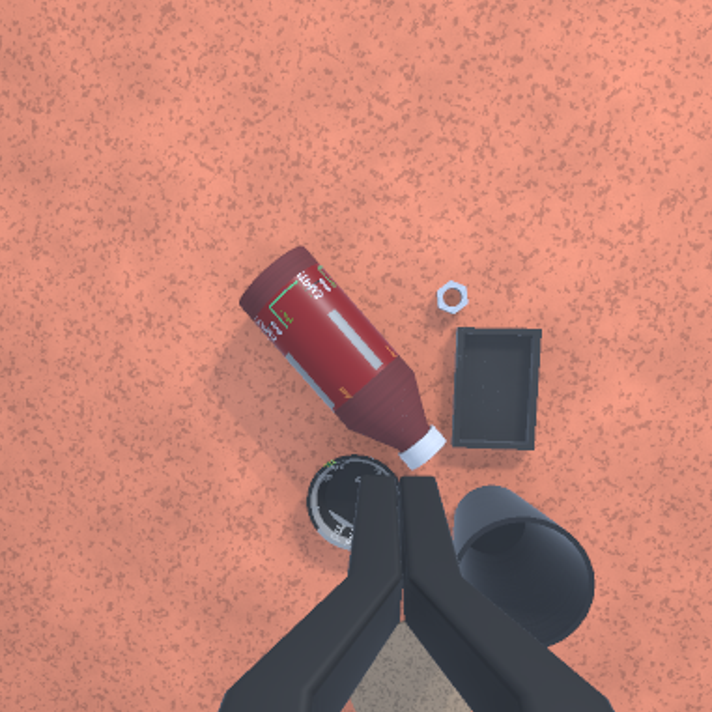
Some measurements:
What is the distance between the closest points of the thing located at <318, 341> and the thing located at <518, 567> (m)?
About 0.039 metres.
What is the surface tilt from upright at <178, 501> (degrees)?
About 90 deg.
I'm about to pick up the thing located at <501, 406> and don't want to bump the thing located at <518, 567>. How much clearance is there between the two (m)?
About 0.027 metres.
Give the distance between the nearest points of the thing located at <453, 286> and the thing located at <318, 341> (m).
About 0.042 metres.
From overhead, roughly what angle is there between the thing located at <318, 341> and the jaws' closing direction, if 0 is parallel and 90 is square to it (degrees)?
About 48 deg.
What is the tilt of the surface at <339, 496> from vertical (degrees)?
About 90 deg.
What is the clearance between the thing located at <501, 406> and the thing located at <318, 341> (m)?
About 0.011 metres.
